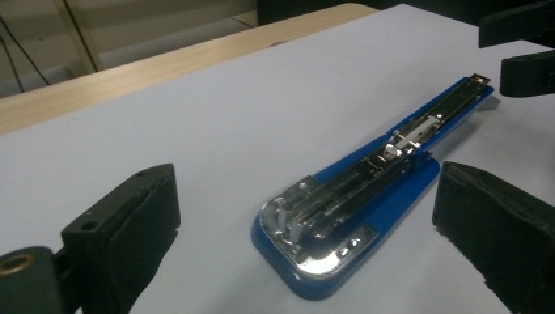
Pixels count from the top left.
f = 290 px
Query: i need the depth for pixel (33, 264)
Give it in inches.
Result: 2.2 in
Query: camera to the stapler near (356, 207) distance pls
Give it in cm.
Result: 15.1 cm
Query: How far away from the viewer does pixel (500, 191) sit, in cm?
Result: 7.2 cm
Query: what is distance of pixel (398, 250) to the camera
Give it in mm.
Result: 160 mm
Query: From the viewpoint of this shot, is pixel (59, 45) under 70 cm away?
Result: nope
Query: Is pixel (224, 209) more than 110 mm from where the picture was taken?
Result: yep
